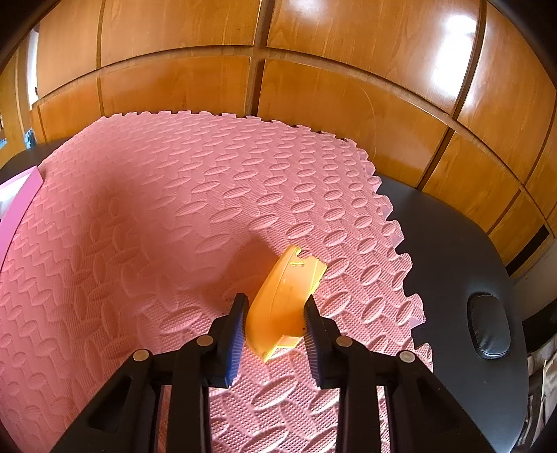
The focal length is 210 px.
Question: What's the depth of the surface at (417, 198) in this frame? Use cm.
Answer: 31.8

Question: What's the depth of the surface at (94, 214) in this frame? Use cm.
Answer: 15.1

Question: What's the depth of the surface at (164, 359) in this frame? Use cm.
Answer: 6.9

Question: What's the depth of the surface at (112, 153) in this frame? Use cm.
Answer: 21.8

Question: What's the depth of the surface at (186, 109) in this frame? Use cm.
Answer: 33.8

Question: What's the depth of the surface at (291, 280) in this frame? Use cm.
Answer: 11.2

